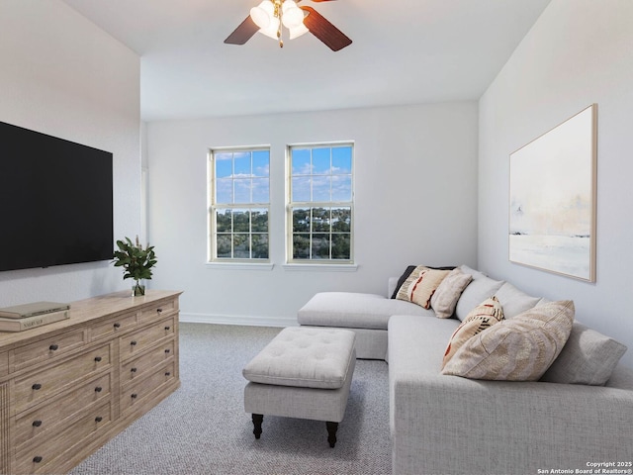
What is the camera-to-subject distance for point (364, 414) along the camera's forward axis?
2.29 metres

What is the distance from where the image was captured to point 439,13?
2371 mm

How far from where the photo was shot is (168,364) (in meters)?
2.63

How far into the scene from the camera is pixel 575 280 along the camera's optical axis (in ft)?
6.50

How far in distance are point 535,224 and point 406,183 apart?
1.91 meters

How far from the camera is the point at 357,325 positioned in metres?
3.29

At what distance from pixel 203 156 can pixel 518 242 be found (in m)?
3.86

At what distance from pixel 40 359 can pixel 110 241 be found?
1.18m

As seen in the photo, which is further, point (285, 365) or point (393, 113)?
point (393, 113)

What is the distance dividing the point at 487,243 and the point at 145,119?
179 inches

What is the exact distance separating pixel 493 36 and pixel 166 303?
3220mm

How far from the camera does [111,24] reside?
2514 mm

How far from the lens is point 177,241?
15.6 feet

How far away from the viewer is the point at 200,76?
336 cm

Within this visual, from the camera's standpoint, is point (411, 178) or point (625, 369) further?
point (411, 178)

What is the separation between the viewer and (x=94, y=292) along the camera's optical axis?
8.36ft

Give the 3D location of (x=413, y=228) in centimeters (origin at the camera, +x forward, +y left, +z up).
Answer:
(421, -119, 11)

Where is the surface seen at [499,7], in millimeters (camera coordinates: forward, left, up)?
(2303, -1222, 1532)

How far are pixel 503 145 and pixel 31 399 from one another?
378 cm

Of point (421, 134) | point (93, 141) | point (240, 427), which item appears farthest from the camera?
point (421, 134)

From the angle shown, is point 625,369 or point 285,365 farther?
point 285,365

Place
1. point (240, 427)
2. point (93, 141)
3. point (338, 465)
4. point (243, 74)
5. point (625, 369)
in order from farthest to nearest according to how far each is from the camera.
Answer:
point (243, 74) → point (93, 141) → point (240, 427) → point (338, 465) → point (625, 369)

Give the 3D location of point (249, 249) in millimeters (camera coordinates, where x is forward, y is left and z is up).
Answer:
(4711, 910, -169)
